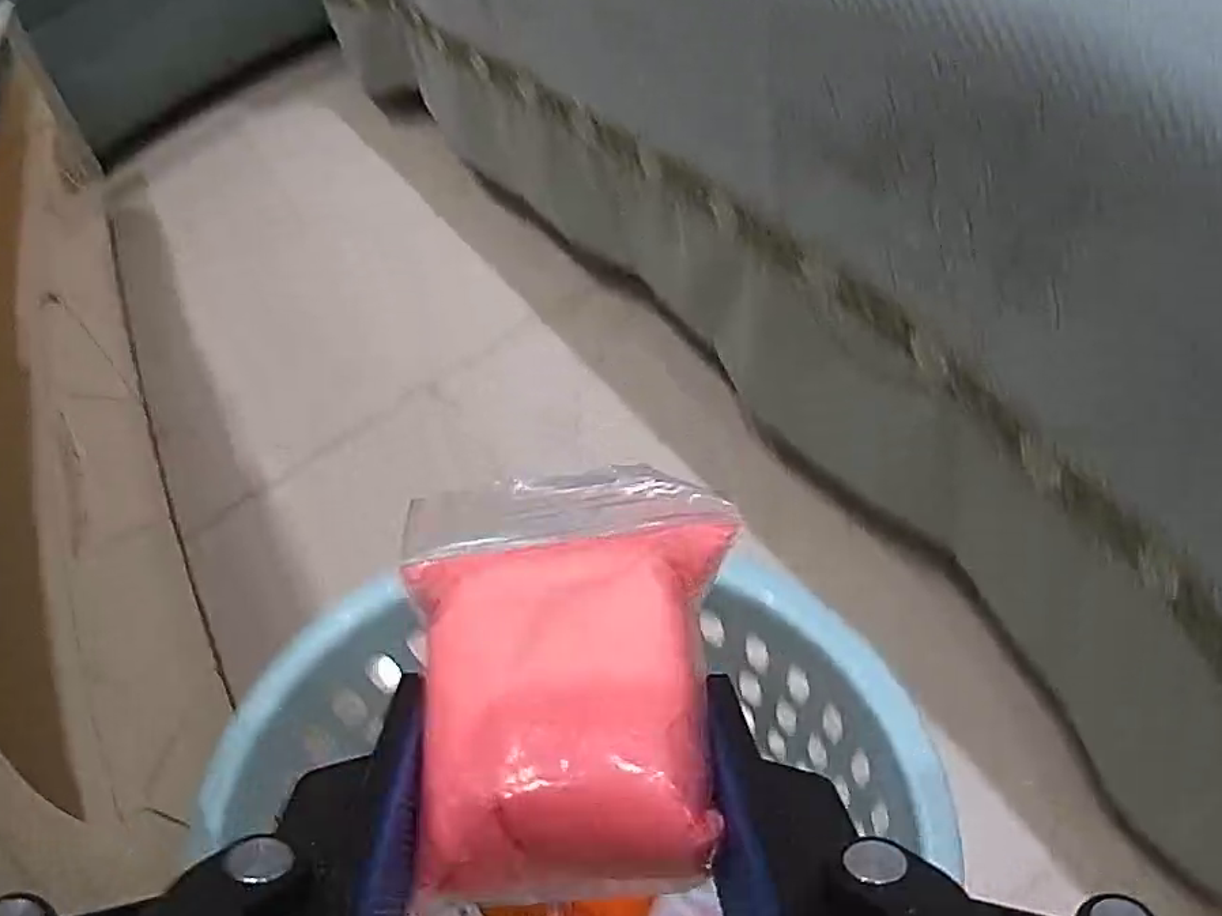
Can you estimate how wide the pink bag at (562, 722) actually is? Reply in plain English. -> roughly 3.8cm
i need the depth for the pink bag at (562, 722)
Reply in plain English. -> About 10.5cm from the camera.
